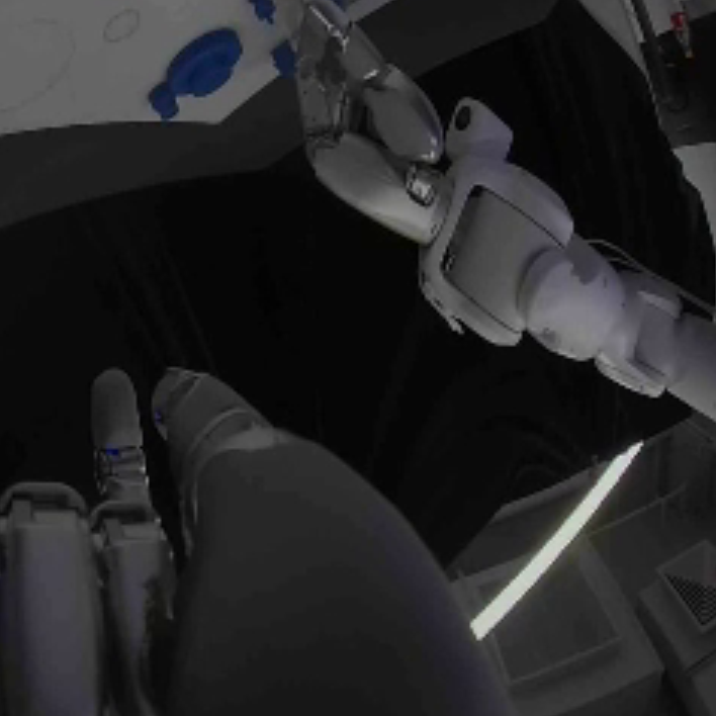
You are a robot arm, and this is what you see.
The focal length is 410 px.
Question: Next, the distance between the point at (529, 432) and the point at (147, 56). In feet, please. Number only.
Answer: 4.5

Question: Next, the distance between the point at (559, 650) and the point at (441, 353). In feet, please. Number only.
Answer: 6.1

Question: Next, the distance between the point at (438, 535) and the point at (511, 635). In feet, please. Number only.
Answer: 3.9

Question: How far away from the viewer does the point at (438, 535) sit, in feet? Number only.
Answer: 4.2

